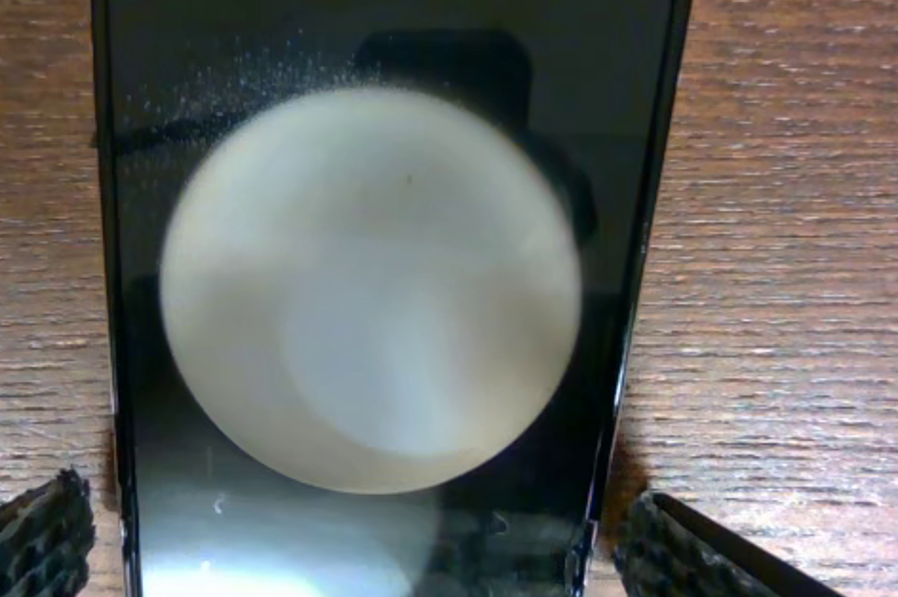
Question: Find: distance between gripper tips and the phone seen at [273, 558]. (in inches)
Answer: 0.6 in

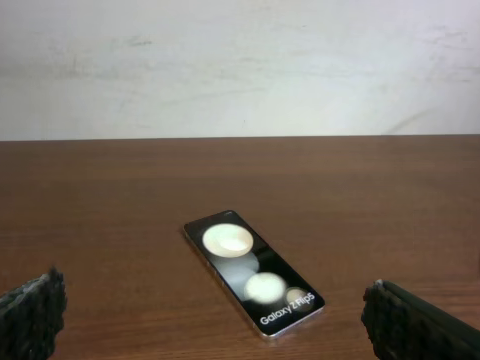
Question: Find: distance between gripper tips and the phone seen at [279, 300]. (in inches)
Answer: 8.6 in

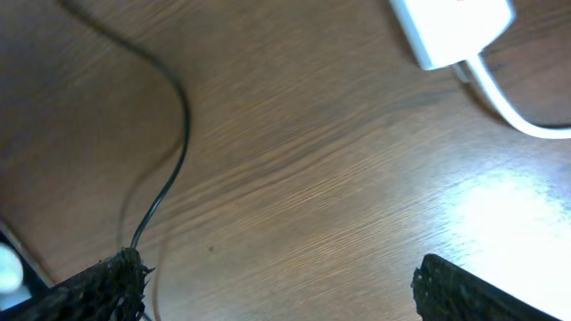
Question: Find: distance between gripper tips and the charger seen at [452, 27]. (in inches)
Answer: 8.6 in

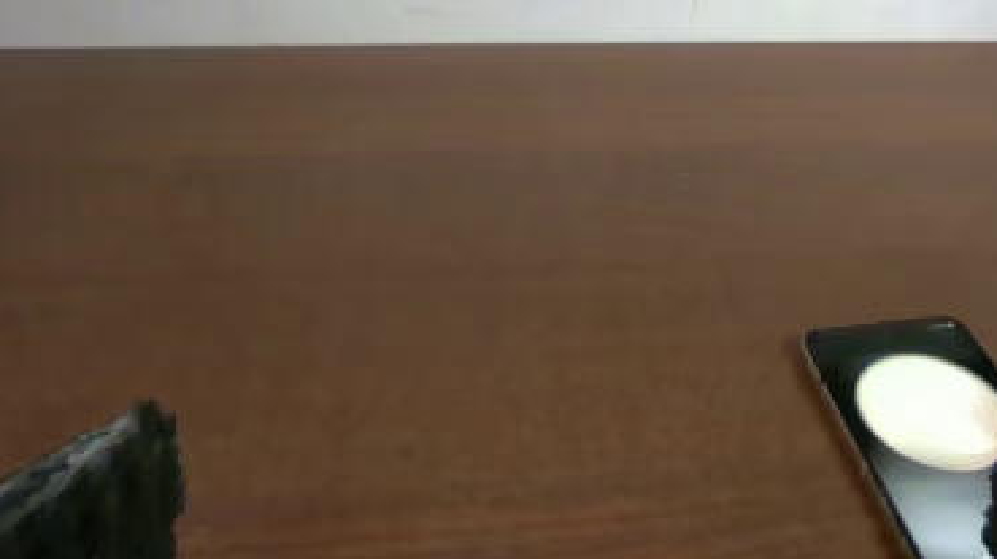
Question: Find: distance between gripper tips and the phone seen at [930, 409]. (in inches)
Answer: 10.5 in

